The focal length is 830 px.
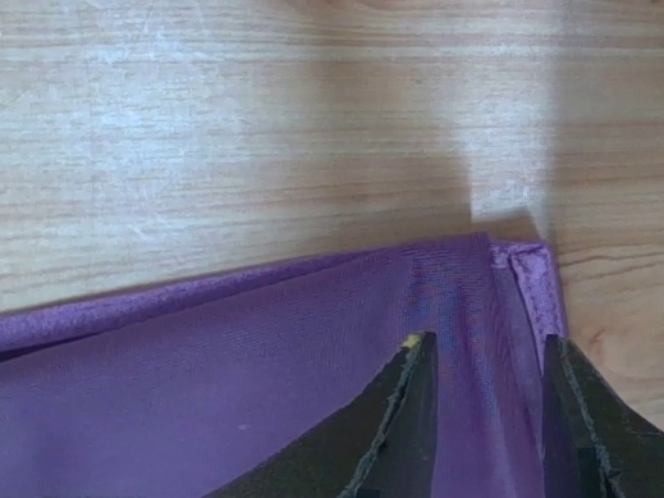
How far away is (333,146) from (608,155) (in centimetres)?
5.8

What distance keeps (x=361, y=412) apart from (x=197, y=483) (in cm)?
10.7

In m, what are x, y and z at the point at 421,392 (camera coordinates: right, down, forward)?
(0.013, 0.020, 0.118)

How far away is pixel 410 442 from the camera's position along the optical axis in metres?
0.10

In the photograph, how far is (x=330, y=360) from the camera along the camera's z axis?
0.617ft

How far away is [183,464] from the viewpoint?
0.20m

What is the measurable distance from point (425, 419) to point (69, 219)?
0.301 ft

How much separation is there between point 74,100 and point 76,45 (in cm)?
1.0

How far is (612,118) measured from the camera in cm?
16.6

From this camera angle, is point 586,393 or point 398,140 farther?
point 398,140

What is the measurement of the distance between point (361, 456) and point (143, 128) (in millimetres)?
95

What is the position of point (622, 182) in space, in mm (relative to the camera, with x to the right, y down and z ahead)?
(63, -14, 173)

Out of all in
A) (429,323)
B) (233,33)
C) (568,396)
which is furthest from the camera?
(429,323)

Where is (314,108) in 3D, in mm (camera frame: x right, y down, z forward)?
(-3, -27, 165)

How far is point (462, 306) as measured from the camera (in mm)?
183

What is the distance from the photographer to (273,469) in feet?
0.29

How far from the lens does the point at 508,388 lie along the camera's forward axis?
193mm

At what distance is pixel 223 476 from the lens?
0.20 meters

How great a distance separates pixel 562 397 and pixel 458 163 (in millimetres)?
72

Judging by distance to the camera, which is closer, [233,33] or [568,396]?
[568,396]

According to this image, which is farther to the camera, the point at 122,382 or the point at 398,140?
the point at 122,382

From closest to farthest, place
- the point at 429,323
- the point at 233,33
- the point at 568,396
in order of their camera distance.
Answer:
1. the point at 568,396
2. the point at 233,33
3. the point at 429,323

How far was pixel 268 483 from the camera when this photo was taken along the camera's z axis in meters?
0.09
